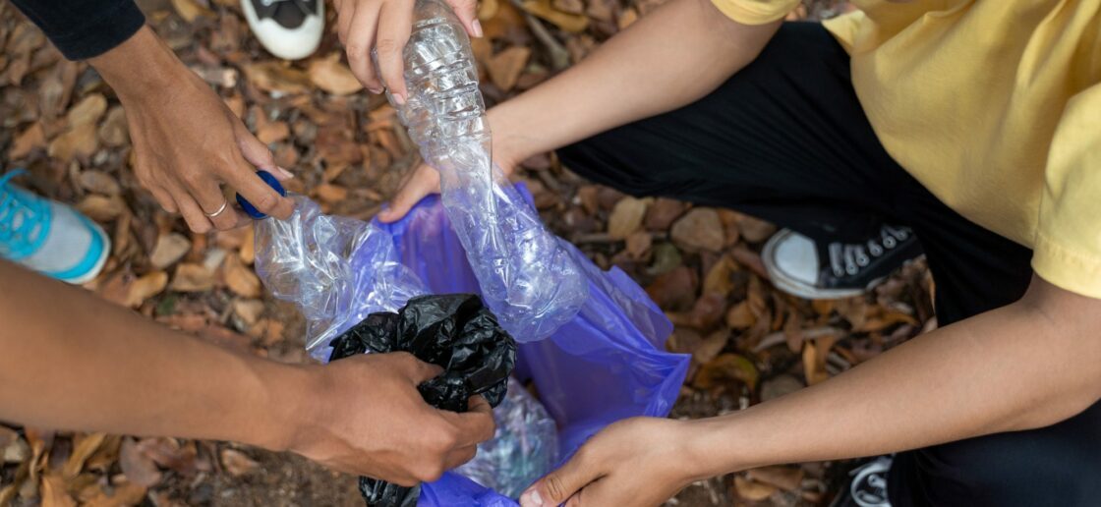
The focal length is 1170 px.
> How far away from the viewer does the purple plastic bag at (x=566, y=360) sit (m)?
Approximately 1.23 meters.
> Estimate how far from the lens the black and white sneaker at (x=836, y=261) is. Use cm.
Estimated at 143 centimeters.
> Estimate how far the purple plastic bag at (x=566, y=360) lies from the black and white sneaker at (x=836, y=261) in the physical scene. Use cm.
The distance is about 40 centimeters.
